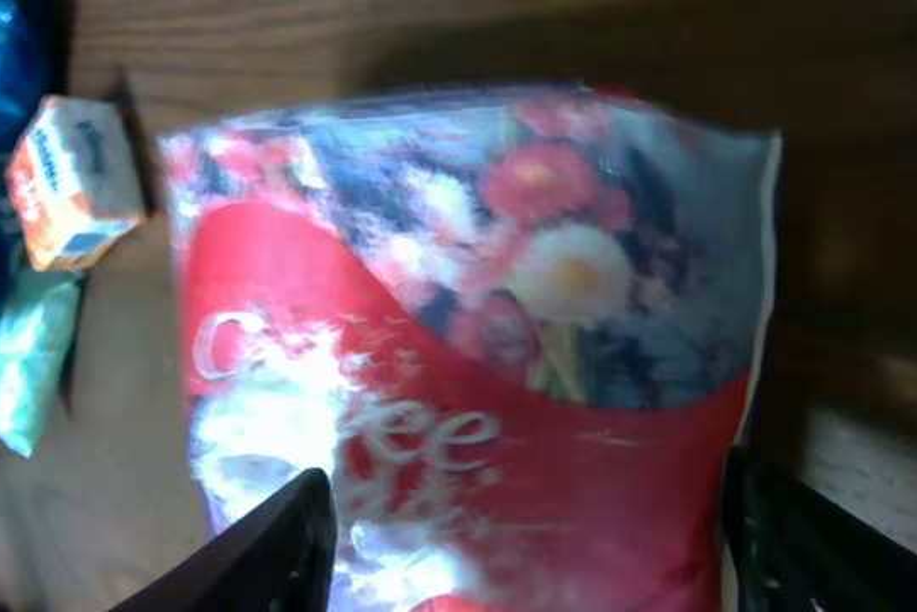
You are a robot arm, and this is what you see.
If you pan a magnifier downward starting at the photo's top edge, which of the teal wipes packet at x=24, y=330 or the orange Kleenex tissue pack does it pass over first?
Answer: The orange Kleenex tissue pack
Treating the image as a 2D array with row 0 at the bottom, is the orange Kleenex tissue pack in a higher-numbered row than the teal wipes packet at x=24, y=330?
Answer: Yes
